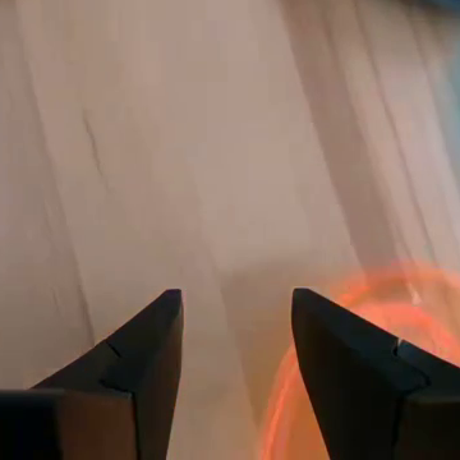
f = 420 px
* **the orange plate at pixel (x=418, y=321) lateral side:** Right
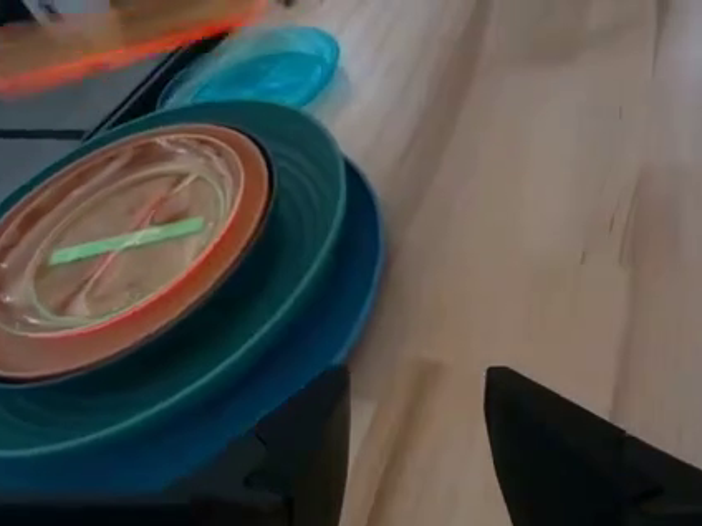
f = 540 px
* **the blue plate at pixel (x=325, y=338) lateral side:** Left
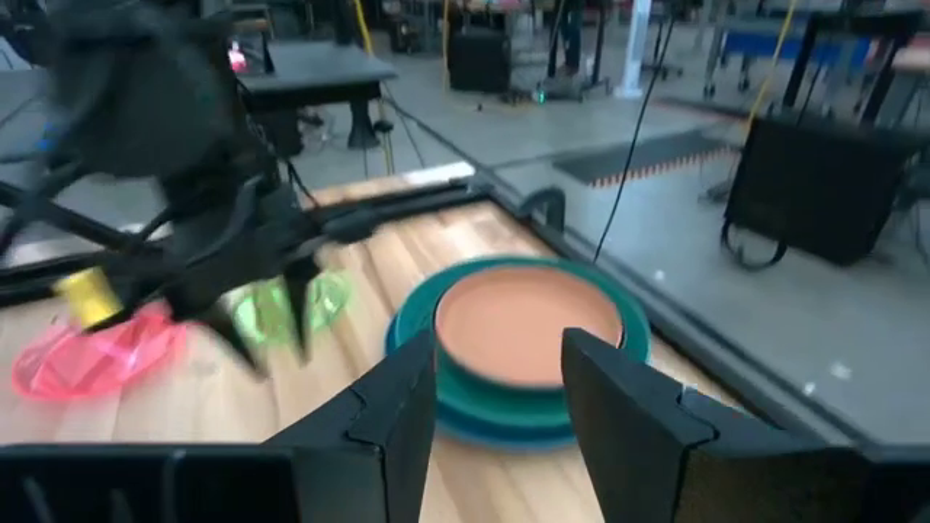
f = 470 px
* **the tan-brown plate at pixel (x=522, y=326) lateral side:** Right
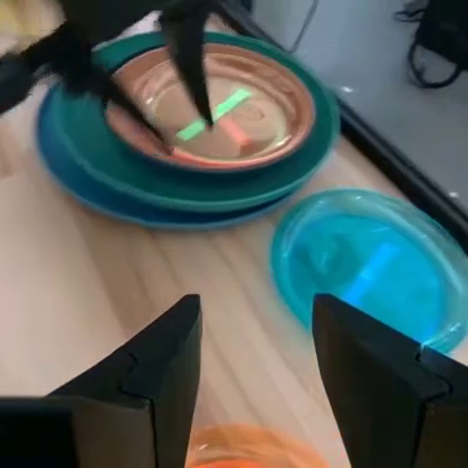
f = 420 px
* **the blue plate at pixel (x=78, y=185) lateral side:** Left
